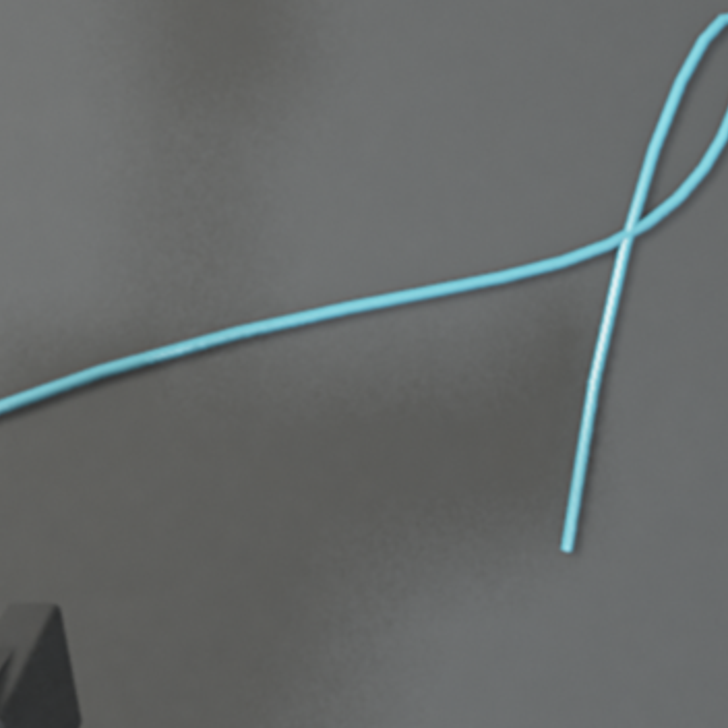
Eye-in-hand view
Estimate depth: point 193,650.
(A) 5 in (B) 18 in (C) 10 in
C
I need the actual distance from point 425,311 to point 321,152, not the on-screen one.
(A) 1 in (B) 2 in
B
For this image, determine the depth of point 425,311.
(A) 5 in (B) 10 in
B
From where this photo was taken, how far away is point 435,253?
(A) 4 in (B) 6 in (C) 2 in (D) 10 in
D
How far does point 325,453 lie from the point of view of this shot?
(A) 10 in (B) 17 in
A
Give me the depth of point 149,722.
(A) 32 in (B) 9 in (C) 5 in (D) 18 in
B
